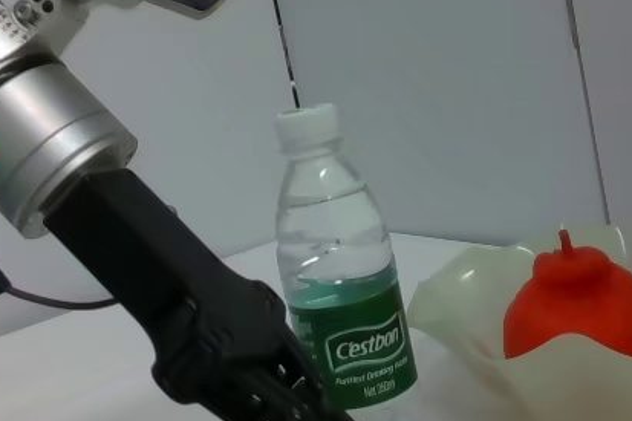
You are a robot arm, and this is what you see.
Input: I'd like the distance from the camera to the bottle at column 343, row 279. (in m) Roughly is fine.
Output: 0.45 m
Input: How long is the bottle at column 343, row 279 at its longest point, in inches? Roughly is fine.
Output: 6 in
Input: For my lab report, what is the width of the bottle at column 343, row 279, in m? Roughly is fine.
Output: 0.06 m
